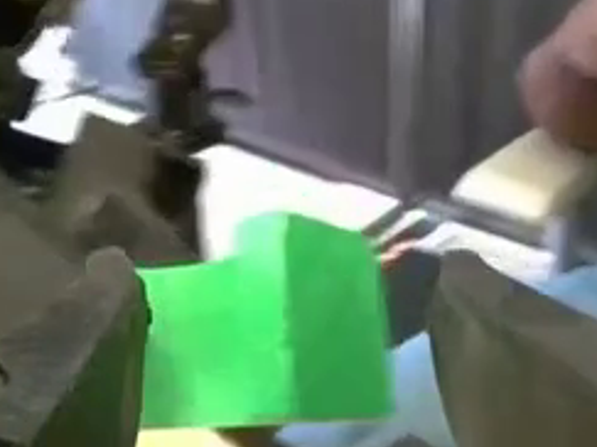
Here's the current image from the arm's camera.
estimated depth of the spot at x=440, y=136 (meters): 2.19
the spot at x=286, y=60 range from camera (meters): 2.44
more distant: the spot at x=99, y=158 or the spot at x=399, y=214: spot at x=399, y=214
